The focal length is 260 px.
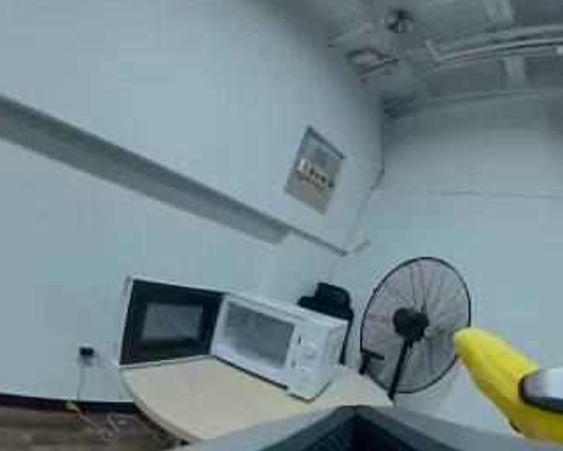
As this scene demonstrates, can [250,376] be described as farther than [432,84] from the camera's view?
No

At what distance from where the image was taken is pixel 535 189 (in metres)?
1.316

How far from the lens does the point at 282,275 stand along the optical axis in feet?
6.653

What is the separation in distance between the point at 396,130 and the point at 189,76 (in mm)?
1981

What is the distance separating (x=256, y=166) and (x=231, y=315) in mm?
1053

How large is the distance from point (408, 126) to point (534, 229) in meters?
1.601

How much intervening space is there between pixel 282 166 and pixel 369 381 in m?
1.487

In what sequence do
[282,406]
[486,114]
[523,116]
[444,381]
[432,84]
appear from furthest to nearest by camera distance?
[432,84] → [486,114] → [523,116] → [444,381] → [282,406]

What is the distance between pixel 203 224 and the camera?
1.760m

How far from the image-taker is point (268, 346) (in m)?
1.068

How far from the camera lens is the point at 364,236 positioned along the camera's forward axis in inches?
91.11

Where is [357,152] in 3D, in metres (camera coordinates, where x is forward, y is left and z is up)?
(2.349, -0.664, 0.677)

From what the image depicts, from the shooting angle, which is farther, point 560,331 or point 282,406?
point 560,331

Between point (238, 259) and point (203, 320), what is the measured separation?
1.011 metres

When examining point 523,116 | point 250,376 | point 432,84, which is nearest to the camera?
point 250,376

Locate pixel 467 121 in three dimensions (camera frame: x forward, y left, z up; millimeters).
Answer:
(1929, -1548, 995)

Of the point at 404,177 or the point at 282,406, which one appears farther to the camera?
the point at 404,177

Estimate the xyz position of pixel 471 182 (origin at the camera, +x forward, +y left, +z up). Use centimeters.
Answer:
(173.4, -143.5, 39.7)

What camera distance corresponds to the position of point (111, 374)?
1380 millimetres

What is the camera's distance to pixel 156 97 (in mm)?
1419

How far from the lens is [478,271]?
1.448 metres

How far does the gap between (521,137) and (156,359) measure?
2.583 metres

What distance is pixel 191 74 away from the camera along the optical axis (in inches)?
59.53
